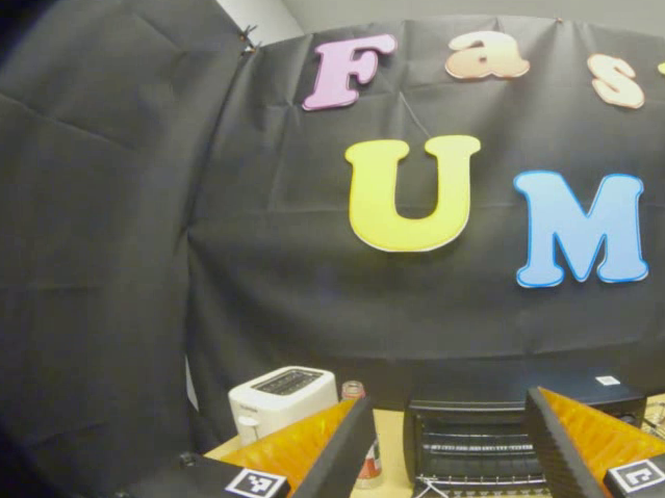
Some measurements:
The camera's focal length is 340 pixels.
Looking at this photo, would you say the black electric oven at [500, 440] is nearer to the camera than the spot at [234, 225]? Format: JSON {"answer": true}
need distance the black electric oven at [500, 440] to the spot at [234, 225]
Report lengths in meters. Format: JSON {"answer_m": 0.885}
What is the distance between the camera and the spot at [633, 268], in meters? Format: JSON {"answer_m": 0.558}
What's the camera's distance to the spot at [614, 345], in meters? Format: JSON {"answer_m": 0.551}
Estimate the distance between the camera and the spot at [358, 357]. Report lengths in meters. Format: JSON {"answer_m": 0.787}
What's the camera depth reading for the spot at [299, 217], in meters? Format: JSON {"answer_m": 0.891}
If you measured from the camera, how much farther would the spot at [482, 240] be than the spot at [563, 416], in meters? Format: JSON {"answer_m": 0.625}
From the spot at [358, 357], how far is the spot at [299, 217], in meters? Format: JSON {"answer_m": 0.433}
